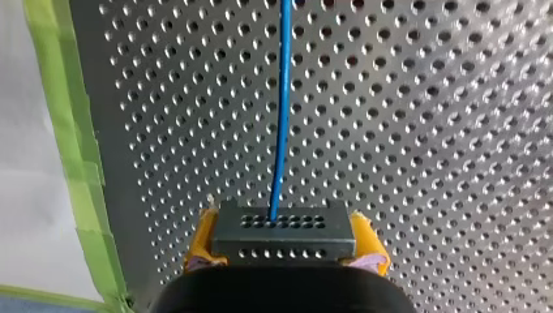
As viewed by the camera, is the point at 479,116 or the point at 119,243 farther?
the point at 119,243

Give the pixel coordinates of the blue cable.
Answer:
(281,98)

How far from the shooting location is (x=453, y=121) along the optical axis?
299mm

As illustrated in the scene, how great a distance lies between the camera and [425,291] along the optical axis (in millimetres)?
394

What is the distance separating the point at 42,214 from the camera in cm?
43.6

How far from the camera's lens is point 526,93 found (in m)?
0.280

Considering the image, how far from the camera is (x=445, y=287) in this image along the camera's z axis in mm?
386

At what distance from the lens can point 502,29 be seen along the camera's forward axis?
0.856ft

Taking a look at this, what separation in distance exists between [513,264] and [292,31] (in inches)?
11.31

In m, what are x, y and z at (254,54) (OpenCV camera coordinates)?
(-0.018, -0.086, 0.298)

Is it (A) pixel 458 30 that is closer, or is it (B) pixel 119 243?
(A) pixel 458 30

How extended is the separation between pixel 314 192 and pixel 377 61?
0.421ft

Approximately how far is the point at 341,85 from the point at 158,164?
18.8 cm

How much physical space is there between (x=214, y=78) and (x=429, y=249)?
0.247 m

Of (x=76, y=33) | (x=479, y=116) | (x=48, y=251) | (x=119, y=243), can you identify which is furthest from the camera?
(x=48, y=251)

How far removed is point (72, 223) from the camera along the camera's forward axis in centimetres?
43.3

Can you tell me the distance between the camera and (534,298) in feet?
1.226

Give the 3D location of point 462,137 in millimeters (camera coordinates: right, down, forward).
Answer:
(142, -23, 304)

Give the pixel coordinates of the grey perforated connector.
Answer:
(283, 228)
